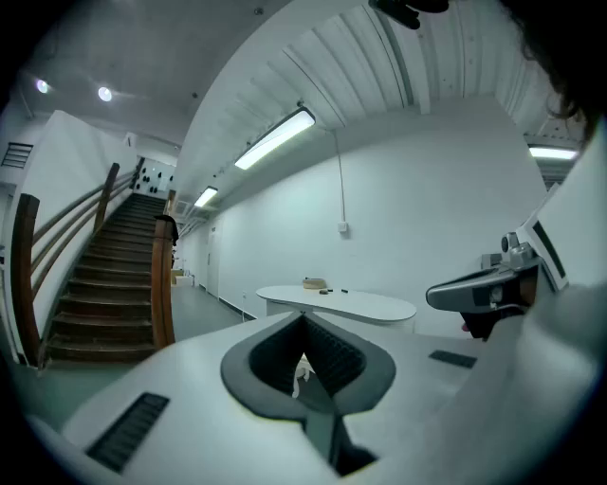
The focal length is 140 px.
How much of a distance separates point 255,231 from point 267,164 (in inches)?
46.75

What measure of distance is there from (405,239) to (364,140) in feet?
3.669

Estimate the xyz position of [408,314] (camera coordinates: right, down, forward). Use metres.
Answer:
(0.528, 0.363, 0.582)

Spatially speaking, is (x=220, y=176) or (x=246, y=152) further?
(x=220, y=176)

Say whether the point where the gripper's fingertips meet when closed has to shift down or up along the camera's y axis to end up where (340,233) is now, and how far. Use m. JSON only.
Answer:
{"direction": "up", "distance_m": 0.145}

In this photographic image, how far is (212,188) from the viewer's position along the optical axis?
2.357 m

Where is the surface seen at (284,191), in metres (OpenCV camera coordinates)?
(-0.272, -0.733, 1.973)

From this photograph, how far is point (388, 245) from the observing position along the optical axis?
1.077 m

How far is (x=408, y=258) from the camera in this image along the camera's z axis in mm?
966

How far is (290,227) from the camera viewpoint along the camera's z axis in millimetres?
1800

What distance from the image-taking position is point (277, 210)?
2.003 m

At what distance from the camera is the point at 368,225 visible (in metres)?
1.201

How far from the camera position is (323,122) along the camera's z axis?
141.9 centimetres

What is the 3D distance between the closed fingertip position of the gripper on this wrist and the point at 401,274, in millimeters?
1175

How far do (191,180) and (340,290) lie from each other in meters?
3.574

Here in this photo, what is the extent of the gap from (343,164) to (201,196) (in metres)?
2.852

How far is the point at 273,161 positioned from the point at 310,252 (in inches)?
67.06

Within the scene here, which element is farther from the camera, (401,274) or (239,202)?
(239,202)

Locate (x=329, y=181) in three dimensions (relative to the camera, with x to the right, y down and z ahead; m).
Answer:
(0.295, -0.688, 1.512)

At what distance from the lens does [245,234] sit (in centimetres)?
250.3

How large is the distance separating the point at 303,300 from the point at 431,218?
3.724 feet

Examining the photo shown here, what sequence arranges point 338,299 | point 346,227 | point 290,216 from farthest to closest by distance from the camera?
point 290,216 > point 346,227 > point 338,299

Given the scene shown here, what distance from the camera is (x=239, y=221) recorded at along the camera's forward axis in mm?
2716

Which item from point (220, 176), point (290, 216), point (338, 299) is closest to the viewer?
point (338, 299)

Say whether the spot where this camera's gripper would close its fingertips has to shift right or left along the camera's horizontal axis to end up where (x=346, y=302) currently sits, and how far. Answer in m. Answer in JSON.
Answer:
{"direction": "right", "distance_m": 0.276}

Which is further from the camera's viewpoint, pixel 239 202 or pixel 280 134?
pixel 239 202

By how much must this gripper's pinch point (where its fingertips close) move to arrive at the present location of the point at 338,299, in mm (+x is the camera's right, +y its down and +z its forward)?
(237, 346, 840)
